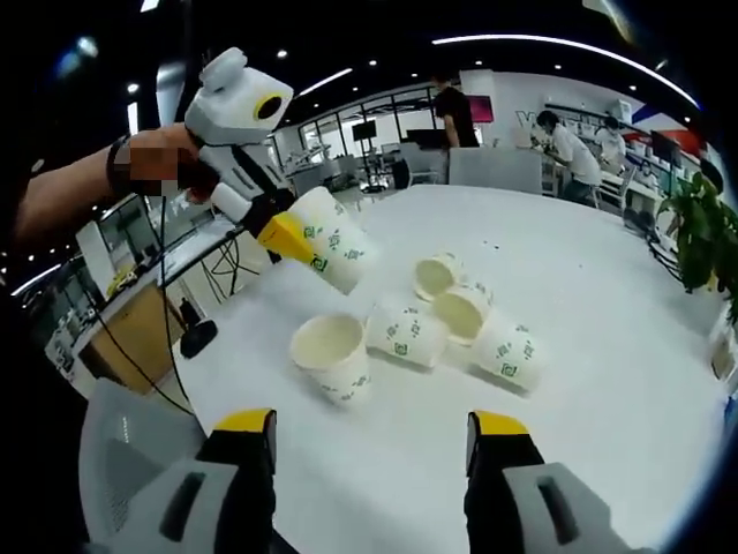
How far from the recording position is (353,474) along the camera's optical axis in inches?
7.18

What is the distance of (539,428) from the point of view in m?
0.170

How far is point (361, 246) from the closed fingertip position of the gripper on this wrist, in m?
0.122

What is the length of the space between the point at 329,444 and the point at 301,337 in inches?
4.60

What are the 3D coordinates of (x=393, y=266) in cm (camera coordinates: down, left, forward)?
(-5.6, -4.8, 47.8)

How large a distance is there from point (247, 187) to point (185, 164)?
90 millimetres

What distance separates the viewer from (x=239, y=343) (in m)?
0.375

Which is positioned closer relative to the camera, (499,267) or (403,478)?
(403,478)

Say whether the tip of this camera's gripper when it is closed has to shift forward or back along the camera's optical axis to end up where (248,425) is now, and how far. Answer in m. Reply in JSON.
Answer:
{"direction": "back", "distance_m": 0.047}

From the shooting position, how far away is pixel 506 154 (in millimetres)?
806

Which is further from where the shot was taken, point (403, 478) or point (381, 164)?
point (381, 164)

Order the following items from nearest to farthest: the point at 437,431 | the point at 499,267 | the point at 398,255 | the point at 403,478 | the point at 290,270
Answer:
the point at 403,478, the point at 437,431, the point at 499,267, the point at 398,255, the point at 290,270

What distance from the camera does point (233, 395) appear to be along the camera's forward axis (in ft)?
0.928

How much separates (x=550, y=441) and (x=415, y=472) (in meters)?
0.138

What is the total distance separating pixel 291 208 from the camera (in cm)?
18.8

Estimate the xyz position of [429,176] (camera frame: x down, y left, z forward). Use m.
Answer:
(-1.143, -0.575, 2.089)

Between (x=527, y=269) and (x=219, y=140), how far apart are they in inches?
19.17

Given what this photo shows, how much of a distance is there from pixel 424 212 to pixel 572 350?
0.597 m

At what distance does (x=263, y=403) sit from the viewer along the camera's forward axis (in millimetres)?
267

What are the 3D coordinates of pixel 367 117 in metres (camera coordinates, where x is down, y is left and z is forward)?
(-4.021, 0.059, 4.422)

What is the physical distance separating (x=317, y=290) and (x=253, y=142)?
316 millimetres

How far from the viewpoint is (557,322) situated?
0.268m

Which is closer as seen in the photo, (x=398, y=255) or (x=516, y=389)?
(x=516, y=389)

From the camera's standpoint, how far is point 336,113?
4494 mm

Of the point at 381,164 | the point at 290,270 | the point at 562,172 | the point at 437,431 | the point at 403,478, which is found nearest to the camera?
the point at 403,478

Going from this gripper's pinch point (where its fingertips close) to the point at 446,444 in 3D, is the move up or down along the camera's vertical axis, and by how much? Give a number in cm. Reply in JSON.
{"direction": "down", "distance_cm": 8.8}

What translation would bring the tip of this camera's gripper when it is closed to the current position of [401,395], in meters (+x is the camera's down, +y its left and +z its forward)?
(0.056, -0.024, 0.121)
